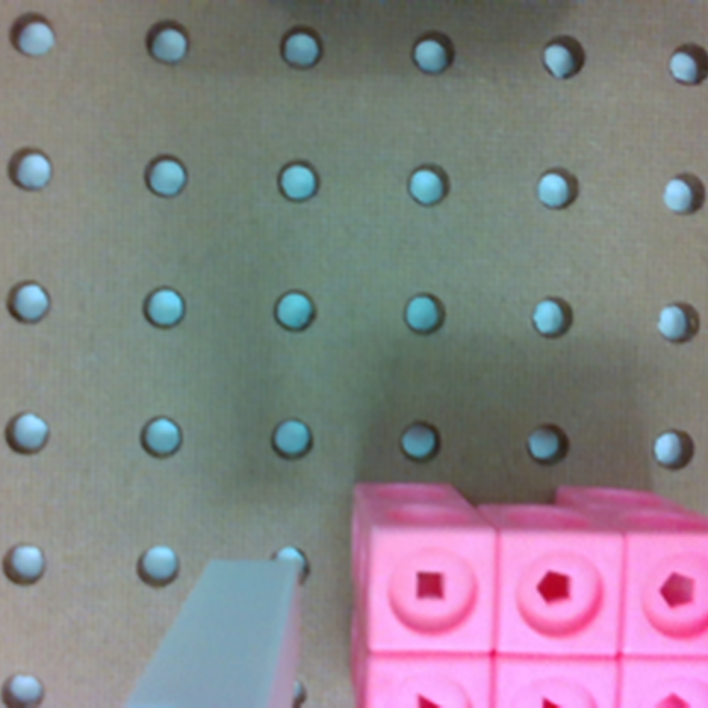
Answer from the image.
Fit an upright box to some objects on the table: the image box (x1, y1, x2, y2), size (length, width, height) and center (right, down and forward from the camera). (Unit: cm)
1. pink plastic cube: [354, 499, 496, 652], [2.1, 2.0, 4.2], [1.0, 3.5, 15.9] cm

